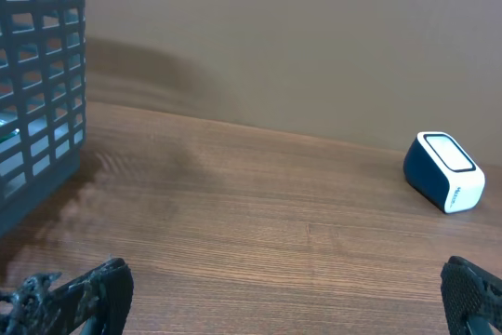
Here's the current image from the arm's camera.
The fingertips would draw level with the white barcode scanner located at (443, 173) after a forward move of 33.3cm.
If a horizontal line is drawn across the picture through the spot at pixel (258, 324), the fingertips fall above it.
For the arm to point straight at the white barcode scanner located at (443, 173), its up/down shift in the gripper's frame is 13.5cm down.
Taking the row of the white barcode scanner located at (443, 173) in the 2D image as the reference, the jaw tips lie below it.
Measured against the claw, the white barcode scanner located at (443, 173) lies right.
